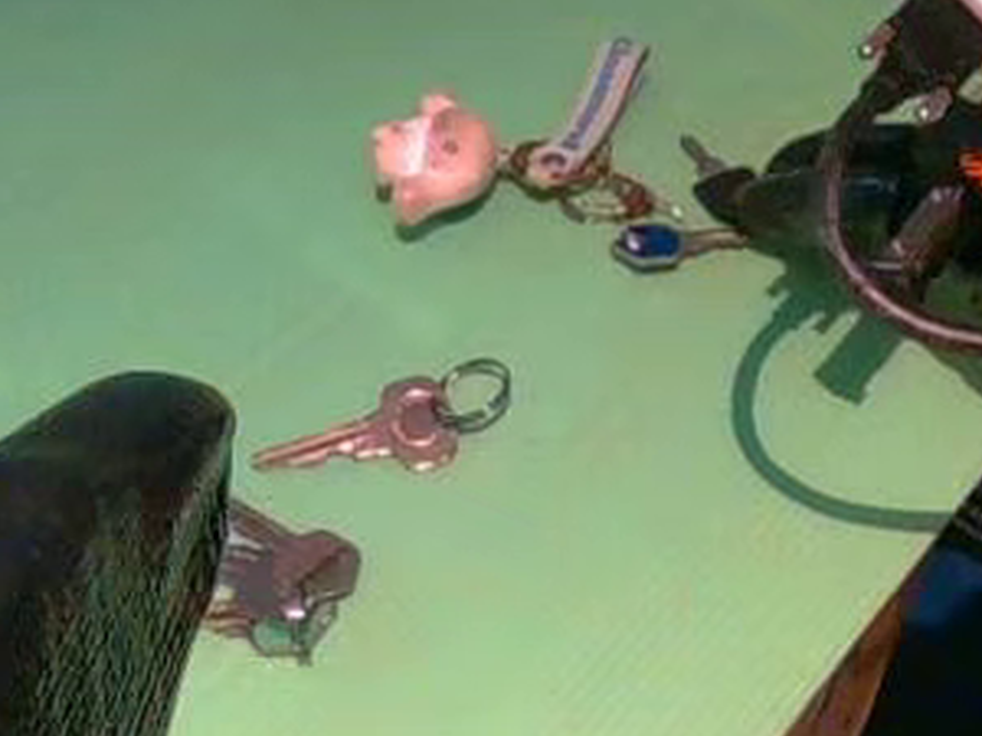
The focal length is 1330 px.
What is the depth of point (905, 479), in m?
0.34
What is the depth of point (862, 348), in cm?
36.9
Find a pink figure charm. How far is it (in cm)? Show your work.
Position in the image: (436, 158)
Endpoints: (380, 182), (488, 128)
Size in pixels = sqrt((488 - 380)^2 + (182 - 128)^2) = 121 px
Physical size: about 3.5 cm
Distance from the camera = focal length * physical size / size in pixels = 1330 * 3.5 / 121 = 38.5 cm
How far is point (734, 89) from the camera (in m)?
0.43
